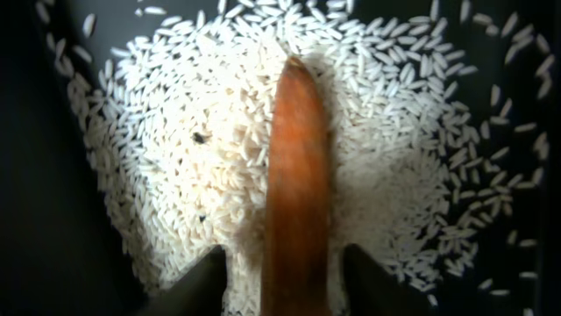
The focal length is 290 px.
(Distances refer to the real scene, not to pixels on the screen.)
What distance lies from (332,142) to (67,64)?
9.4 centimetres

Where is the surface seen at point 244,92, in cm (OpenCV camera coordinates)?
(-1.3, -2.2, 9.7)

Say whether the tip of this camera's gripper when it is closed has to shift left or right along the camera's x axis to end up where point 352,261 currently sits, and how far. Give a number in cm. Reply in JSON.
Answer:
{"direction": "right", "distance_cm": 2.1}

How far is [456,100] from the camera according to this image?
9.8 cm

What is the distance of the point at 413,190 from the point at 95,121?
0.389ft

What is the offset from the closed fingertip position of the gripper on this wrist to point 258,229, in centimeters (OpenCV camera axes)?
(-0.9, -0.6, 1.5)

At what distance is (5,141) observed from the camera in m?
0.08

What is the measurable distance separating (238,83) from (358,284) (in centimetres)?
7.2

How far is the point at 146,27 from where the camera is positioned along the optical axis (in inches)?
3.60

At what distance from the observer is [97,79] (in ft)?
0.32

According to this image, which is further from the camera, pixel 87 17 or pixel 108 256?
pixel 108 256

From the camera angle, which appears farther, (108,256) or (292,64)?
(108,256)

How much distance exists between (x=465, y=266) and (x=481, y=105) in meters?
0.07

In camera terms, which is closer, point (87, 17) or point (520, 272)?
point (87, 17)

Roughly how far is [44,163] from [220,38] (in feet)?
0.24

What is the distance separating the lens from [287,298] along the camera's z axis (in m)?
0.09

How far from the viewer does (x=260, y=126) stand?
10.0 centimetres

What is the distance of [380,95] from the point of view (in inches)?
3.82

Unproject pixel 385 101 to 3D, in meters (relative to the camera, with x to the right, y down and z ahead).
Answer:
(0.035, -0.020, 0.098)

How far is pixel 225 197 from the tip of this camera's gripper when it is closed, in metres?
0.03

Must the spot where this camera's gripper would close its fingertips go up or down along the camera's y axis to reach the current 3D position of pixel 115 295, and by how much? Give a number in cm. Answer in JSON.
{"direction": "down", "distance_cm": 2.2}

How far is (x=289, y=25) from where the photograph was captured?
91 millimetres

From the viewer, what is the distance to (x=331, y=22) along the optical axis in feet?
0.30

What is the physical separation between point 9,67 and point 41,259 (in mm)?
62

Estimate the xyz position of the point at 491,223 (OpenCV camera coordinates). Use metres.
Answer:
(0.082, 0.026, 0.111)
